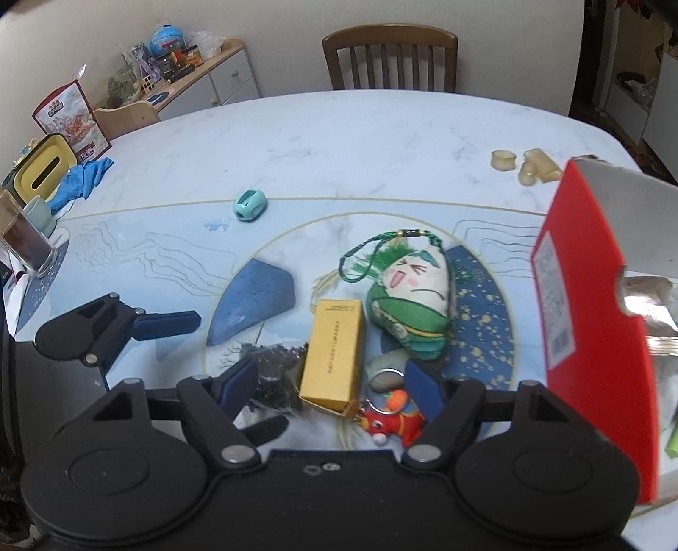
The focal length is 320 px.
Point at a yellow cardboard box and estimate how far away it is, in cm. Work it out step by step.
Position in the image: (335, 350)
Endpoints: (327, 410), (340, 300)
Apparent size = √((340 - 327)² + (410 - 300)²) = 111 px
Actual size ≈ 7.3 cm
Distance = focal length × actual size / apparent size = 320 × 7.3 / 111 = 21.0 cm
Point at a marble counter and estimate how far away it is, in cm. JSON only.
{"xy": [339, 140], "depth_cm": 38.9}
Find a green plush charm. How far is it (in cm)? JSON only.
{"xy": [409, 305], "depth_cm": 18.1}
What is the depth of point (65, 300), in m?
0.321
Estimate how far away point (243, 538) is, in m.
0.035
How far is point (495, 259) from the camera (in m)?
0.251
